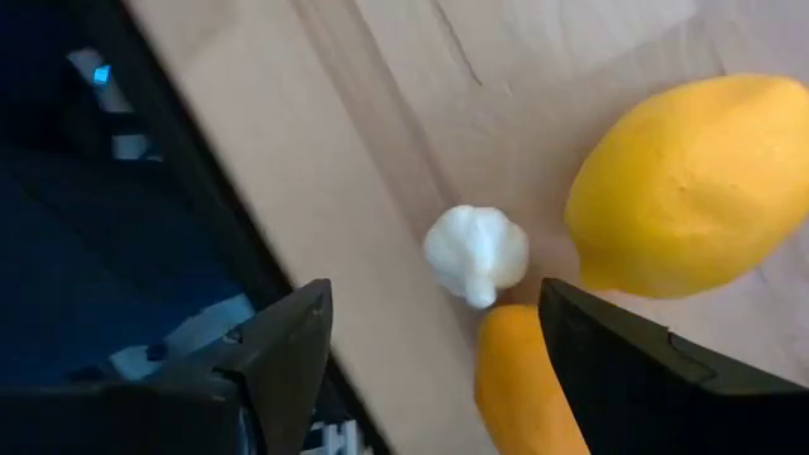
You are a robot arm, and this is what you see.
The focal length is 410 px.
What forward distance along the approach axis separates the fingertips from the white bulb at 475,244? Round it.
~3 centimeters.
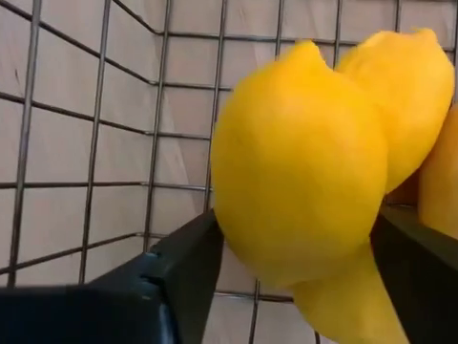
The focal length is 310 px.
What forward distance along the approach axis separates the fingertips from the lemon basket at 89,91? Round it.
~7 centimeters.
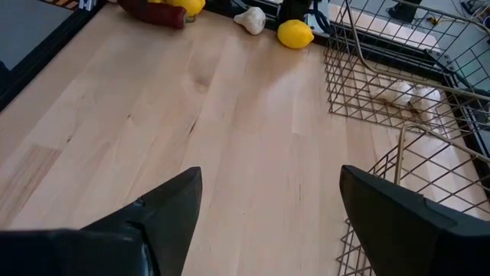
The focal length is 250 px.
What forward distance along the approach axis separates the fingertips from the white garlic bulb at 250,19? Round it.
~44 centimeters.
